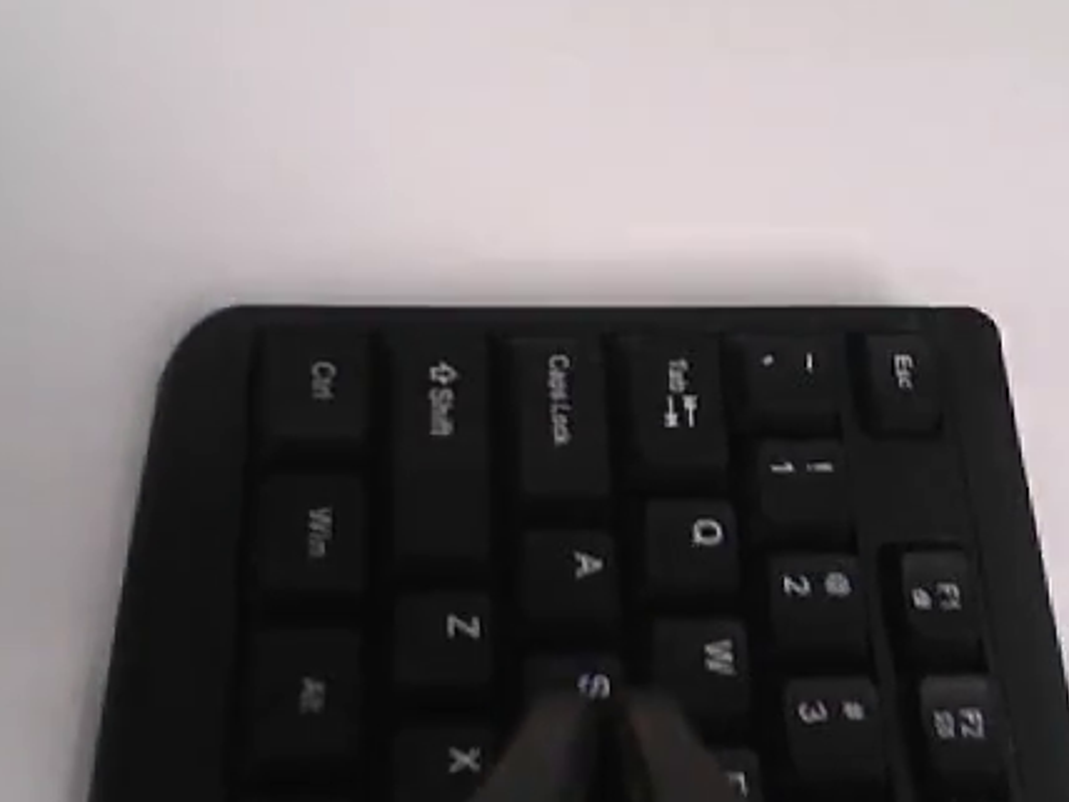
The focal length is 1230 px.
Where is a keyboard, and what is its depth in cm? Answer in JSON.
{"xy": [415, 520], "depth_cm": 18.5}
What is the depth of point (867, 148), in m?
0.246
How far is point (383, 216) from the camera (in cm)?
22.6
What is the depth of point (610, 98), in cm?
24.2
